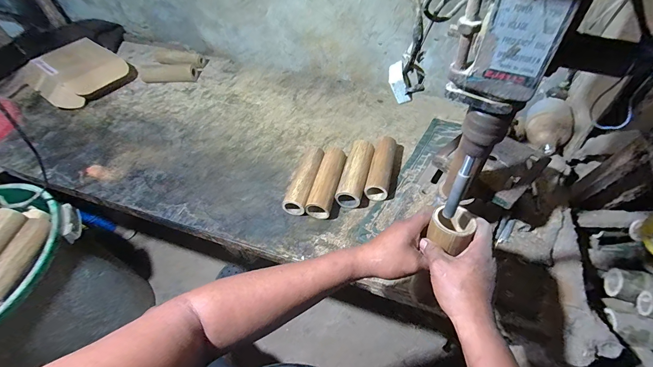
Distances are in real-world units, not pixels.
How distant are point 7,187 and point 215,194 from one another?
59.6 cm

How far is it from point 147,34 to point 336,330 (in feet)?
4.535

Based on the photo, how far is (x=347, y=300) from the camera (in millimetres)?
1045

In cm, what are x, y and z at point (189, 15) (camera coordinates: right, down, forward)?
(-48.1, -58.8, 107.9)

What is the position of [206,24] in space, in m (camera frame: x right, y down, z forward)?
(-0.428, -0.565, 1.095)

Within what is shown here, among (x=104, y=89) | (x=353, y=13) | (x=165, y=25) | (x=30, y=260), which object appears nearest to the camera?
(x=30, y=260)

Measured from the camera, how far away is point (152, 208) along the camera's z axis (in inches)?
28.83

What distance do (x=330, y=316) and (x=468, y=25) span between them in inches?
38.56

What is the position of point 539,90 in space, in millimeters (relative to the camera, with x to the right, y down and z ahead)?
(589, -256, 852)

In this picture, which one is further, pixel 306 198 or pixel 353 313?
pixel 353 313

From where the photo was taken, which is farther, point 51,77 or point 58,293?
point 51,77

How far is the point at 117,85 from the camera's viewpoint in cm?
104.7

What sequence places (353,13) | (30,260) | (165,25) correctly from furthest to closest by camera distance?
(165,25), (353,13), (30,260)

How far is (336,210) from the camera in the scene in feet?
2.267

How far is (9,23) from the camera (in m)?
1.545

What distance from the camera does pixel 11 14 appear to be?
4.804 ft

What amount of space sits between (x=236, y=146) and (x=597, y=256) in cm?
88.9

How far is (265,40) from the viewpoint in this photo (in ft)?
3.484

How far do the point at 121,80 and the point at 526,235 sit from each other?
1.253 metres

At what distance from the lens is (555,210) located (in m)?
0.641

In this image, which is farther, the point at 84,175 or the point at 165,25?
the point at 165,25

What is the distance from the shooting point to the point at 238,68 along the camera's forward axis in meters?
1.130

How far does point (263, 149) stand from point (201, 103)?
1.080 feet
